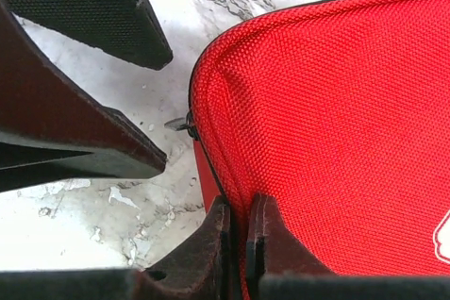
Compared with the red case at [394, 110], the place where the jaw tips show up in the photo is lower.
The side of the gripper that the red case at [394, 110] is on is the right.
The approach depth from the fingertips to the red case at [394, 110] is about 26 millimetres.
